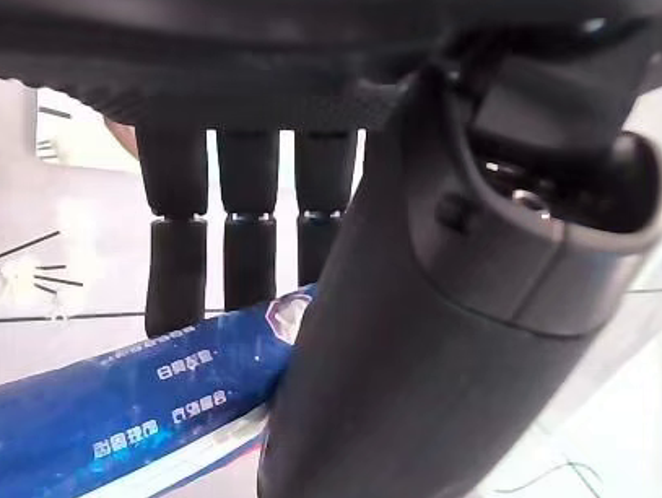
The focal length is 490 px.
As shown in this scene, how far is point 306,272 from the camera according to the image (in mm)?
138

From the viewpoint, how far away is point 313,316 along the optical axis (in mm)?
68

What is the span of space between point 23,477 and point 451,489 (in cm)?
6.0

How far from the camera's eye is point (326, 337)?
65 millimetres

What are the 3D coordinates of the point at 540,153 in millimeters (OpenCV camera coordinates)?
(23, -10, 55)

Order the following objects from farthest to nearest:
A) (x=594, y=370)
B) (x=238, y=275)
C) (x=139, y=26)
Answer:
1. (x=594, y=370)
2. (x=238, y=275)
3. (x=139, y=26)

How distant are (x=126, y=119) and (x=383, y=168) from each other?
0.066m

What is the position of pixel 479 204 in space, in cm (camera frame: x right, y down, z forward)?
(1.4, -0.4, 4.9)

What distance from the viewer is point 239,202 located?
14.7 cm

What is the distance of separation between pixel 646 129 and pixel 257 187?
629 mm

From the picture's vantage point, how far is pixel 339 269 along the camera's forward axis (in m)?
0.064

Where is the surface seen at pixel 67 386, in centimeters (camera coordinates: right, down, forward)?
(-4.2, 2.2, 7.5)

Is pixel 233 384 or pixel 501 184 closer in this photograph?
pixel 501 184

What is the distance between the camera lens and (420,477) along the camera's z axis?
2.69 inches

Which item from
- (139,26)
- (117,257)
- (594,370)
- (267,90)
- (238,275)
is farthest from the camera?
(594,370)

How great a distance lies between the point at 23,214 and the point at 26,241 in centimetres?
3.2

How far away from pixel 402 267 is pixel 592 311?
0.067 feet

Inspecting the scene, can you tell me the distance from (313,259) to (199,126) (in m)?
0.047

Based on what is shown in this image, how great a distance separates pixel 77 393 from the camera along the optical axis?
74mm

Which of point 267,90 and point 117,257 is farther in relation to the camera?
point 117,257

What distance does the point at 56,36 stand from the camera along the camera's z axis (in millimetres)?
51

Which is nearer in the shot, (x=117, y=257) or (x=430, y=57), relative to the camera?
(x=430, y=57)

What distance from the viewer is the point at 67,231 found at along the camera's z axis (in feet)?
1.500
